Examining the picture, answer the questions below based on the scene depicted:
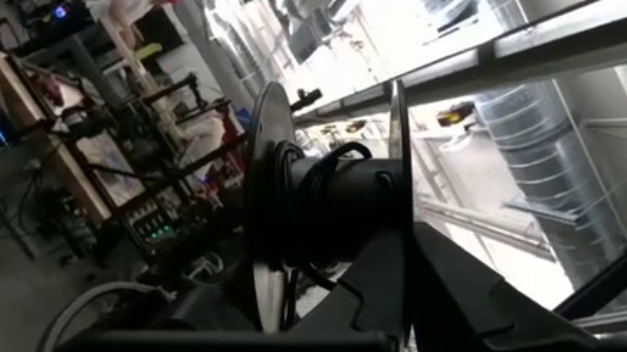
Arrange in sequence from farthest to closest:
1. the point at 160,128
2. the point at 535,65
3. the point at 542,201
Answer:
the point at 160,128
the point at 542,201
the point at 535,65

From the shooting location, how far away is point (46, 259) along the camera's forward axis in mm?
2951

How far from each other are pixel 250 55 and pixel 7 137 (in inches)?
144.62

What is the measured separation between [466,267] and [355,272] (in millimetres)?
19

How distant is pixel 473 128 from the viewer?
3.734 meters

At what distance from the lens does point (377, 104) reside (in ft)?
11.138

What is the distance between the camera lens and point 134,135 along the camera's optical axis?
3.123 m

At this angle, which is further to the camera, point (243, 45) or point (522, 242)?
point (243, 45)

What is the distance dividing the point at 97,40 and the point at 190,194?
2.044 metres

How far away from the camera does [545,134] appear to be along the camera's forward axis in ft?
8.328

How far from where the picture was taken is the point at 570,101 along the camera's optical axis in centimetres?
254.2

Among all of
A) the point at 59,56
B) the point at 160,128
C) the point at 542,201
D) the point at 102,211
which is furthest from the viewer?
the point at 59,56

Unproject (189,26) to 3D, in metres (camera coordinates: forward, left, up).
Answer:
(5.327, 1.385, 1.685)

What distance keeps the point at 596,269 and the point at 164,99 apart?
3103 mm

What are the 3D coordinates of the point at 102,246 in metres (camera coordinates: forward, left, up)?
(3.261, 1.400, -0.470)

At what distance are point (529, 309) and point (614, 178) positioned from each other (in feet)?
10.151

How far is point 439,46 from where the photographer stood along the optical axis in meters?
2.719

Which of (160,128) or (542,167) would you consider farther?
(160,128)

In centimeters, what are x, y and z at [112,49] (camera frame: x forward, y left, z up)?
(417.8, 173.2, 110.4)

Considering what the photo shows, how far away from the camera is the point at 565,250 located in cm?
282.7

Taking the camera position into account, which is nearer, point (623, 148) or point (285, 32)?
point (623, 148)

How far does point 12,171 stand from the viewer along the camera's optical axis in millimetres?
1997

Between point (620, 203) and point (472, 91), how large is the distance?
1.358 meters
